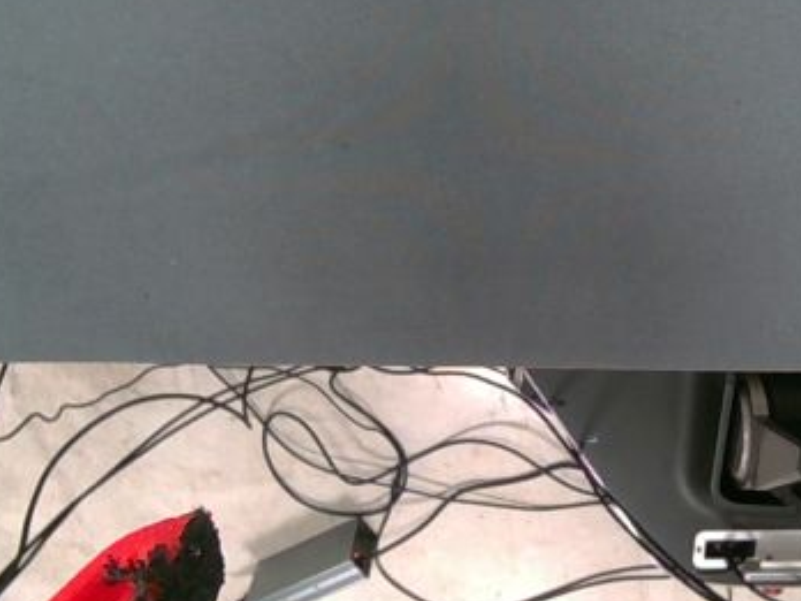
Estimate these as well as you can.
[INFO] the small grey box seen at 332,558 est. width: 0.3 ft
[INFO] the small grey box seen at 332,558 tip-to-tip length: 0.8 ft
